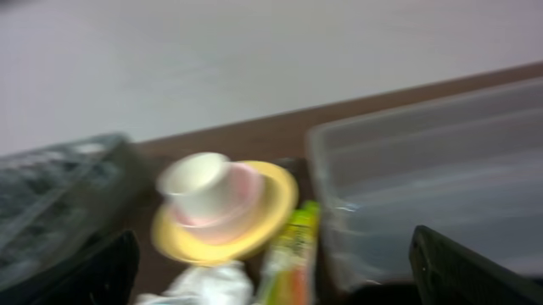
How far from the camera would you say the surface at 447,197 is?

299 millimeters

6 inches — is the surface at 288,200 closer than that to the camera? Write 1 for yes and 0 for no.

0

